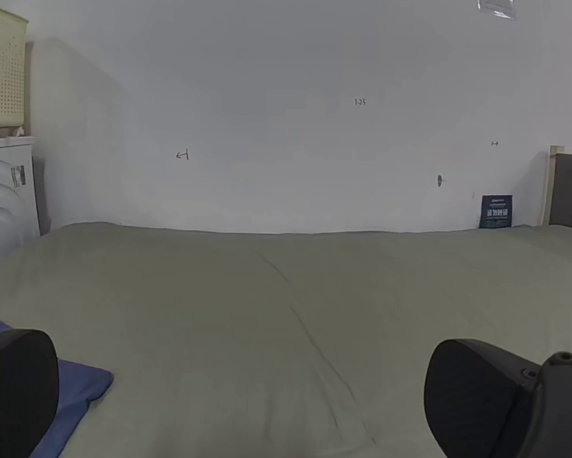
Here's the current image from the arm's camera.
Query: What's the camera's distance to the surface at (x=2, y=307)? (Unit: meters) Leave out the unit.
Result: 0.485
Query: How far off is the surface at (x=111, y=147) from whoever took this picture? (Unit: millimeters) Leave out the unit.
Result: 1119
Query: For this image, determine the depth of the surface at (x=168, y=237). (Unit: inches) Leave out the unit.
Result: 41.6
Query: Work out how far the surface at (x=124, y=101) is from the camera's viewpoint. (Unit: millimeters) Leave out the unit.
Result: 1074
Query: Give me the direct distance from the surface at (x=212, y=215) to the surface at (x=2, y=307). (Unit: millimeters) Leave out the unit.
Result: 807
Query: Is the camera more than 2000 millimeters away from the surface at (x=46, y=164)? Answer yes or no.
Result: No.
